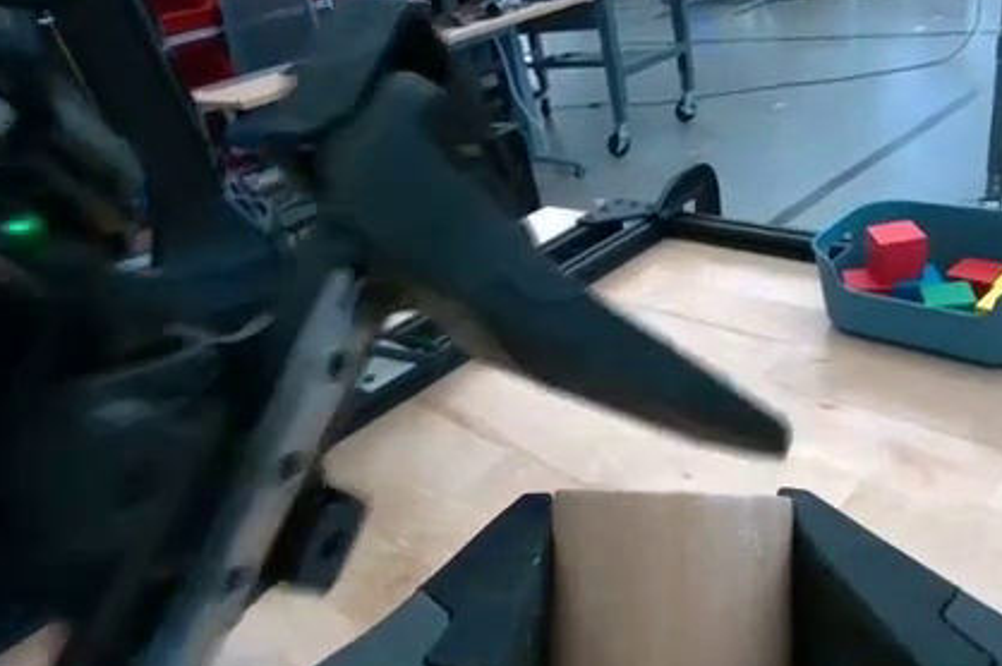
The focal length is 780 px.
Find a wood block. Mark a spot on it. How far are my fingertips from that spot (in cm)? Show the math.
Where the fingertips would meet: at (669, 518), depth ≈ 10.9 cm
Wood block: at (897, 238), depth ≈ 50.0 cm
Forward = object depth - fingertip depth = 50.0 - 10.9 = 39.1 cm
Right of the fingertips ≈ 18.5 cm
Down from the fingertips ≈ -11.3 cm
Total distance = √(forward² + right² + down²) = √(39.1² + 18.5² + (-11.3)²) = 44.7 cm
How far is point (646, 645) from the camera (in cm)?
8.2
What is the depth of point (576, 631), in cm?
8.5
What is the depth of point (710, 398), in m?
0.118
